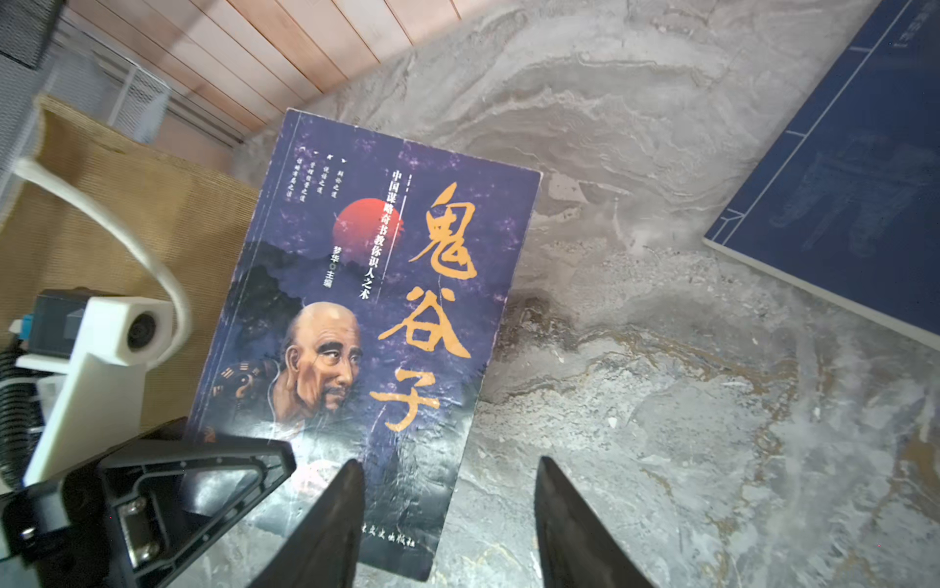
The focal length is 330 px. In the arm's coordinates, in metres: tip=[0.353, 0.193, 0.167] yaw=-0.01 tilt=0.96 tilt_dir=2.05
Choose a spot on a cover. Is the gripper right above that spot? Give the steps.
Cover: at (350, 354)
Going straight down, the gripper lands at: (581, 444)
Error right in the image ≈ -0.072 m
Error up in the image ≈ 0.042 m
Image right, in the arm's axes = (cos(yaw), sin(yaw)) = (cos(-0.01), sin(-0.01)) = (1.000, -0.010)
Image up, in the arm's axes = (-sin(yaw), cos(yaw)) = (0.010, 1.000)
Move = error right * image right + error up * image up = -0.072 * (1.000, -0.010) + 0.042 * (0.010, 1.000) = (-0.072, 0.043) m
New position = tip + move = (0.353, 0.193) + (-0.072, 0.043) = (0.281, 0.236) m
Length of the move = sqrt((-0.072)^2 + 0.043^2) = 0.084 m
Lined up (within 0.02 m)? 0.084 >= 0.02, so no
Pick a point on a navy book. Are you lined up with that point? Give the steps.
Navy book: at (830, 217)
Going straight down, the gripper lands at: (581, 444)
Error right in the image ≈ 0.138 m
Error up in the image ≈ 0.104 m
Image right, in the arm's axes = (cos(yaw), sin(yaw)) = (cos(-0.01), sin(-0.01)) = (1.000, -0.010)
Image up, in the arm's axes = (-sin(yaw), cos(yaw)) = (0.010, 1.000)
Move = error right * image right + error up * image up = 0.138 * (1.000, -0.010) + 0.104 * (0.010, 1.000) = (0.139, 0.103) m
New position = tip + move = (0.353, 0.193) + (0.139, 0.103) = (0.492, 0.296) m
Length of the move = sqrt(0.139^2 + 0.103^2) = 0.173 m
Lined up (within 0.02 m)? 0.173 >= 0.02, so no
